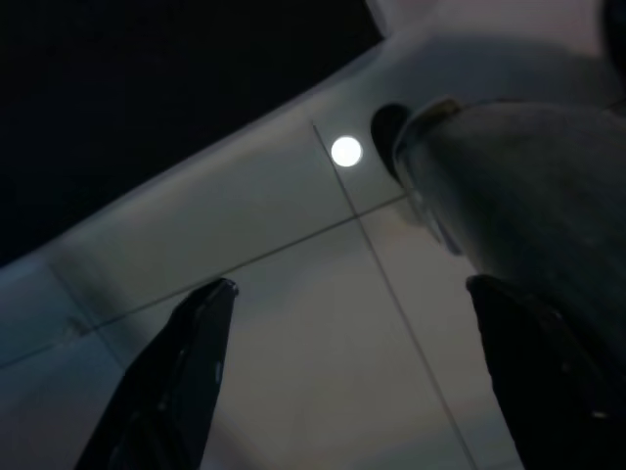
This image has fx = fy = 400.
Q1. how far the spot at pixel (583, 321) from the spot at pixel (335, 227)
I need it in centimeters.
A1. Around 53.3 cm.

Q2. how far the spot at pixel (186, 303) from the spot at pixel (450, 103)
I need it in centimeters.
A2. Around 27.0 cm.

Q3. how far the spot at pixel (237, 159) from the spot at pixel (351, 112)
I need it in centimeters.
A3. Around 17.9 cm.

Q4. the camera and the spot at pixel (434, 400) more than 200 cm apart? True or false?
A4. false

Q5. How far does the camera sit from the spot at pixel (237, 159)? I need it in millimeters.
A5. Close to 586 mm.

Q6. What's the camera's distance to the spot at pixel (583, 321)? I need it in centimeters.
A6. Looks like 8.9 cm.

